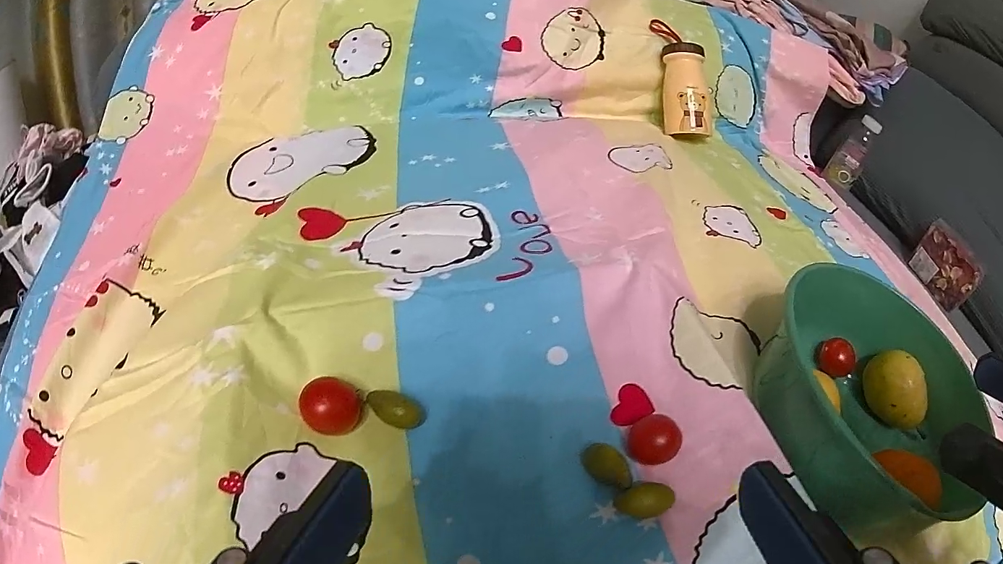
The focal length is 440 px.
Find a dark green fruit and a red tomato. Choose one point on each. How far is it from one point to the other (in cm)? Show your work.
Dark green fruit: at (604, 461), depth ~ 22.0 cm
Red tomato: at (652, 439), depth ~ 22.7 cm
Offset in the image plane ~ 2.8 cm
Depth offset = 22.7 - 22.0 = 0.7 cm
Total distance = sqrt(offset in the image plane**2 + depth offset**2) = sqrt(2.8**2 + 0.7**2) = 2.9 cm
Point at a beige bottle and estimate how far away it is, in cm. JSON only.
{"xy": [685, 79], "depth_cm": 51.4}
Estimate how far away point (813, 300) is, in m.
0.287
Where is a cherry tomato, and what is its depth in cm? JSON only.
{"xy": [833, 357], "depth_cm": 29.9}
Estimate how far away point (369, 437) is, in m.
0.220
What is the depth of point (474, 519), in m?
0.203
